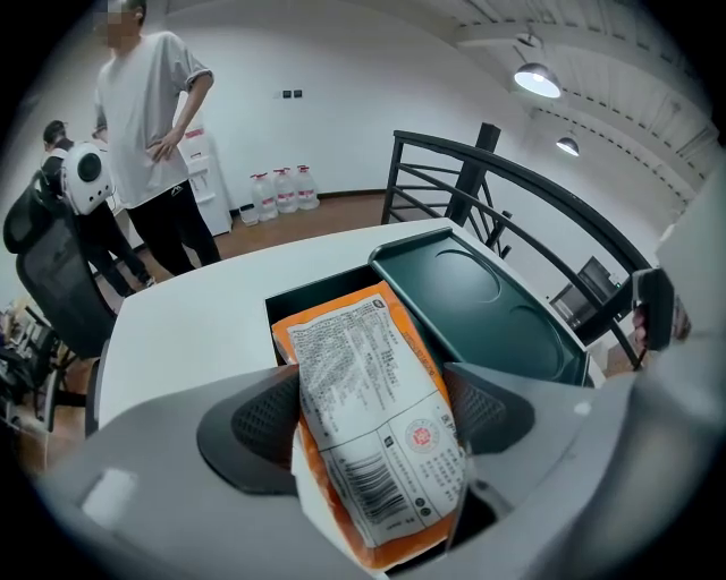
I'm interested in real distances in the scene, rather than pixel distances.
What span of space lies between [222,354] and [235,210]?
2348mm

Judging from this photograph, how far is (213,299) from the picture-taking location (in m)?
0.209

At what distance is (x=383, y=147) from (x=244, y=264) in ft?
8.690

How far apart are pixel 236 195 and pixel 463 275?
2.435m

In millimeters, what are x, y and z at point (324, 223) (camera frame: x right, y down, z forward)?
(-454, -715, 1809)

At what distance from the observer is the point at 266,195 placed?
159.3 centimetres

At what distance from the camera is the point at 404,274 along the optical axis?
182 mm

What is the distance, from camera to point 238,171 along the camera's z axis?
4.785 feet

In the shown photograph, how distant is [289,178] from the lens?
1.682m

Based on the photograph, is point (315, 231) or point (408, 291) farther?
point (315, 231)

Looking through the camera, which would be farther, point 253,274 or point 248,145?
point 248,145

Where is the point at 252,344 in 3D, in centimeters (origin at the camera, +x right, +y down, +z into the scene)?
(-13.6, 6.9, 17.8)

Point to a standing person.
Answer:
(154, 125)

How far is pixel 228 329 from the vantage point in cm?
18.3

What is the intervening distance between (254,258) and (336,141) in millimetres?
2302

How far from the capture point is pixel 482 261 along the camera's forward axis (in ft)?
0.673

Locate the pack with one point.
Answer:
[369,390]

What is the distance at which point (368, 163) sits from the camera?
6.875 feet

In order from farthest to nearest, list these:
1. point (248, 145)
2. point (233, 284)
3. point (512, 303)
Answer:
point (248, 145) → point (233, 284) → point (512, 303)
